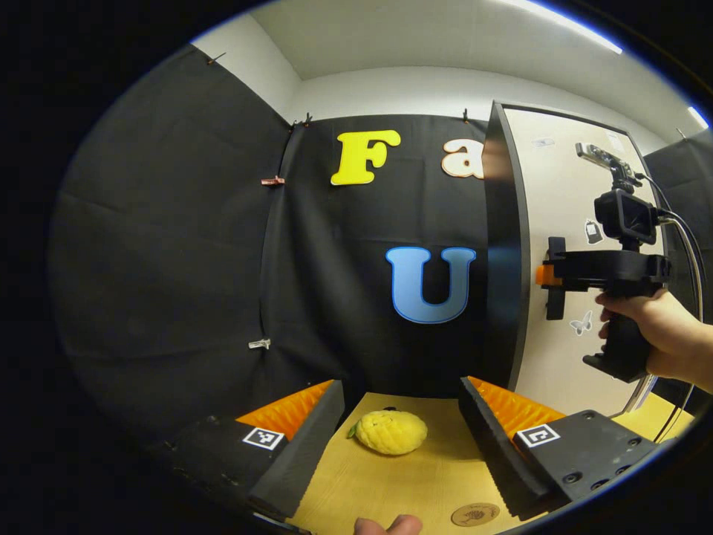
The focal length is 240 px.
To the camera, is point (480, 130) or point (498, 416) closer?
point (498, 416)

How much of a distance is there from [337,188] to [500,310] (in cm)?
78.1

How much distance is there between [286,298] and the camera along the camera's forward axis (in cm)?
91.0

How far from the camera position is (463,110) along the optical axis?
2.789ft

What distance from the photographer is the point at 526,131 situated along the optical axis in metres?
0.307

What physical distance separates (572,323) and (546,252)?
15.4 cm

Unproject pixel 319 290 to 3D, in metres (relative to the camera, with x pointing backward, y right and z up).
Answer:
(-0.896, -0.142, -0.100)

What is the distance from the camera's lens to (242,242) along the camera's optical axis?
79.4 cm

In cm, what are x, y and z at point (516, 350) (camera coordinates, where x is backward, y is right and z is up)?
(-30.9, 26.2, -16.1)

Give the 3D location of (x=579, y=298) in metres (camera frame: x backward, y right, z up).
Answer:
(-0.264, 0.369, -0.060)

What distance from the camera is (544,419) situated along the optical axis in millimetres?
59

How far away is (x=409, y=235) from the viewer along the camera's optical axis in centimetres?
83.7

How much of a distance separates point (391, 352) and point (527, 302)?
1.997 ft

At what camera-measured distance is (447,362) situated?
762 millimetres

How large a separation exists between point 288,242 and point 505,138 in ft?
2.730

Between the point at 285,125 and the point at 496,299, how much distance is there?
1.192 metres

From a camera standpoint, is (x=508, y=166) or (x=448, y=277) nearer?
(x=508, y=166)

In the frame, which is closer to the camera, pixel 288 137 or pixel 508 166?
pixel 508 166

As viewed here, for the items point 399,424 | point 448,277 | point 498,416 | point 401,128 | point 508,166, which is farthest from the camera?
point 401,128

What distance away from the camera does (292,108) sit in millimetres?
1049

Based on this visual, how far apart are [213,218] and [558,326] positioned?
93.3 centimetres

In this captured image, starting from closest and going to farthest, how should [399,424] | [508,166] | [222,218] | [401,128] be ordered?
[508,166]
[399,424]
[222,218]
[401,128]

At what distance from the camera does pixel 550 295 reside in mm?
268
